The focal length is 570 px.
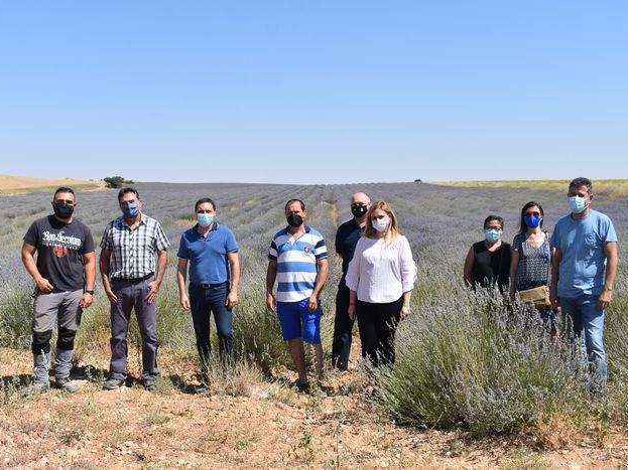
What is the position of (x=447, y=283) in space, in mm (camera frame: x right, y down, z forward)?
(1602, 583, 6838)

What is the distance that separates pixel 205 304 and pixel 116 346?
84cm

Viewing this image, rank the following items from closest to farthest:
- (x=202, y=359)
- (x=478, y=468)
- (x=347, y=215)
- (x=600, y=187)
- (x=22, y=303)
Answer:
(x=478, y=468), (x=202, y=359), (x=22, y=303), (x=347, y=215), (x=600, y=187)

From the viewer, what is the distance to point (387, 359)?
4203mm

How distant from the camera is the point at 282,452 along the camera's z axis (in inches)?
138

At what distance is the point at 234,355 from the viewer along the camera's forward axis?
16.9 ft

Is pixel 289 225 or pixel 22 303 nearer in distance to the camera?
pixel 289 225

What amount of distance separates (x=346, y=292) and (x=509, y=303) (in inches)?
56.5

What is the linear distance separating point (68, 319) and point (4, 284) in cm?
231

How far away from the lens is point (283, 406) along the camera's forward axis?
4367 millimetres

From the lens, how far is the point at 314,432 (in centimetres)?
383

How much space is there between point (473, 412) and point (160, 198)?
34.3 meters

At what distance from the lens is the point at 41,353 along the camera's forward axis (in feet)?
14.6

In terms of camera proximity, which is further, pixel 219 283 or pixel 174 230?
pixel 174 230

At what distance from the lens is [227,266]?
4708 millimetres

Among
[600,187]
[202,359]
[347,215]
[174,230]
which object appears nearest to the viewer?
[202,359]

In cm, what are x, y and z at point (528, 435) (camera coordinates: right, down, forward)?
(130, 122, 345)

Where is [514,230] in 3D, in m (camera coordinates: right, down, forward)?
(4.61, -0.09, 13.04)

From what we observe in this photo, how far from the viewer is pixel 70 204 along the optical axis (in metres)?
4.50

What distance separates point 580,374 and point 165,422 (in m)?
2.78

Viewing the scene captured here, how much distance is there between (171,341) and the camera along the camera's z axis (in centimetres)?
574

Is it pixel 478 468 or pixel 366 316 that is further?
pixel 366 316

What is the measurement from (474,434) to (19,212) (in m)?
24.3
